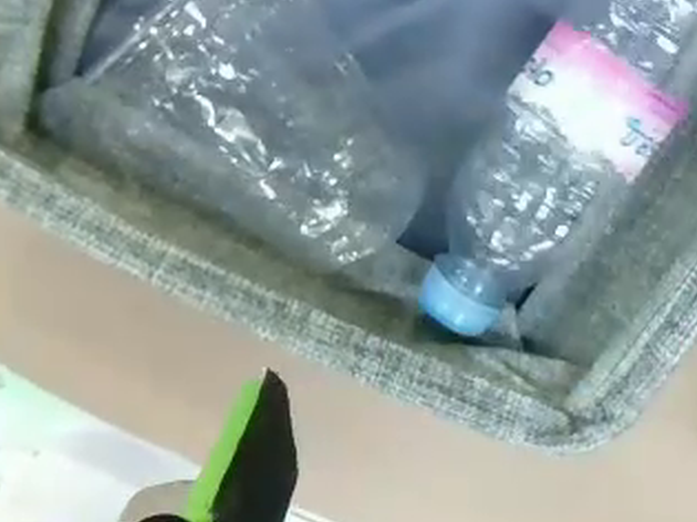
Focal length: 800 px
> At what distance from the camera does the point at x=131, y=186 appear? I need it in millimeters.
312 millimeters
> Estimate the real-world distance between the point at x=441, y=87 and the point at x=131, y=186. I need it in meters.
0.128 meters
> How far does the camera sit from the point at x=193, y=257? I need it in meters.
0.279 meters
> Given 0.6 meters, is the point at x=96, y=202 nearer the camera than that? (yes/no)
yes
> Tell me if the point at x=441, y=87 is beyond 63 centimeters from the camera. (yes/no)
no
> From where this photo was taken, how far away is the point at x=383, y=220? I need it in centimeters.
32.3 centimeters
